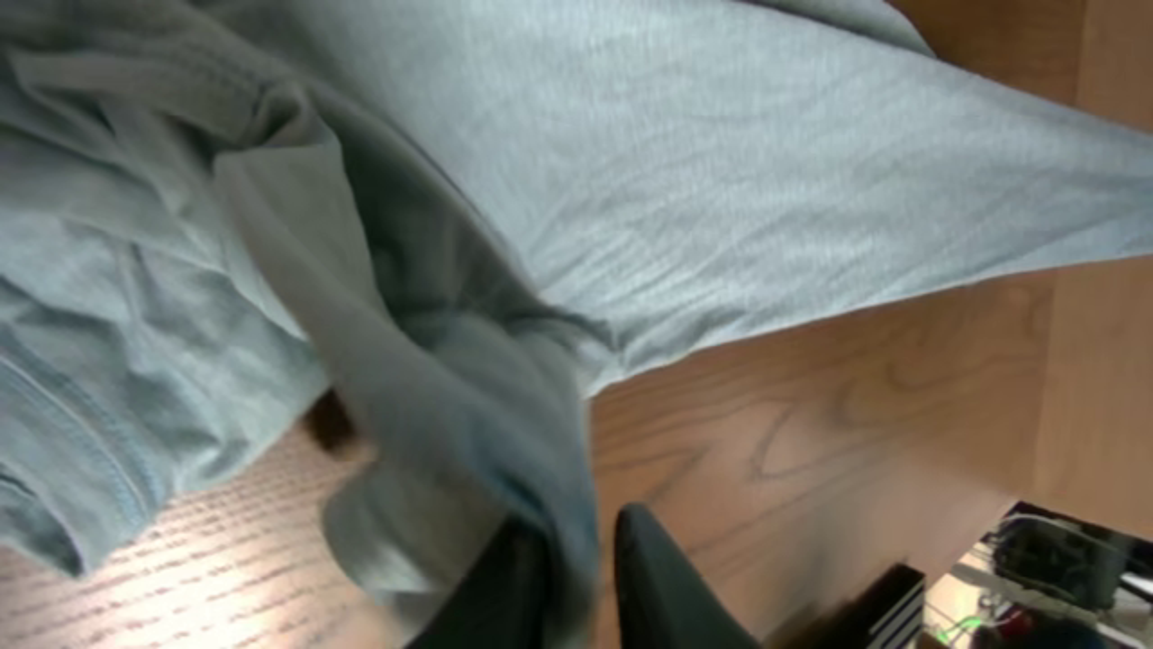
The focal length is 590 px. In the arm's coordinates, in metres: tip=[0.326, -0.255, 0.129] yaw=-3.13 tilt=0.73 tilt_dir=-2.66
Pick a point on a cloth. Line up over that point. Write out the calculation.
Cloth: pixel (445, 206)
Going straight down, the gripper lands at: (334, 376)
Gap right in the picture ≈ 0.038 m
Gap up in the picture ≈ 0.058 m
Picture right, in the arm's axes = (cos(yaw), sin(yaw)) = (cos(-3.13), sin(-3.13)) = (-1.000, -0.012)
Picture up, in the arm's axes = (-sin(yaw), cos(yaw)) = (0.012, -1.000)
Move = gap right · picture right + gap up · picture up = 0.038 · (-1.000, -0.012) + 0.058 · (0.012, -1.000) = (-0.037, -0.058) m
Target = tip + move = (0.326, -0.255) + (-0.037, -0.058) = (0.289, -0.313) m
Distance to move = √((-0.037)² + (-0.058)²) = 0.069 m
Lined up before the move (within 0.02 m)? 0.069 ≥ 0.02, so no
